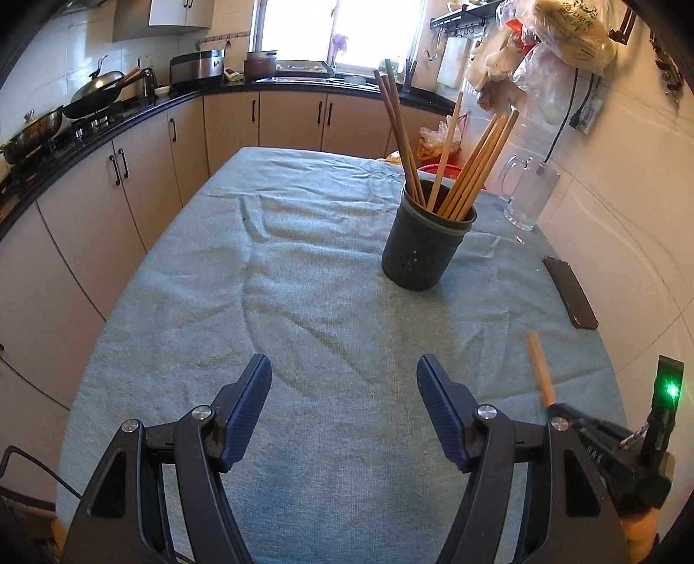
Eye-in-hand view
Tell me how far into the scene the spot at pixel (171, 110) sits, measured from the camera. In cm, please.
Estimated at 83.9 cm.
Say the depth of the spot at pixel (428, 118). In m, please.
The camera is 1.179 m from the spot at pixel (428, 118).
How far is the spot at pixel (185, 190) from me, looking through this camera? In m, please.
Depth: 1.225 m.
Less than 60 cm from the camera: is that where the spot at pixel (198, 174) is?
No.
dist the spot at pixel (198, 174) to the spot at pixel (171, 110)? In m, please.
Best guess: 0.509 m.
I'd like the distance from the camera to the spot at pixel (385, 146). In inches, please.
The depth is 52.5 in.
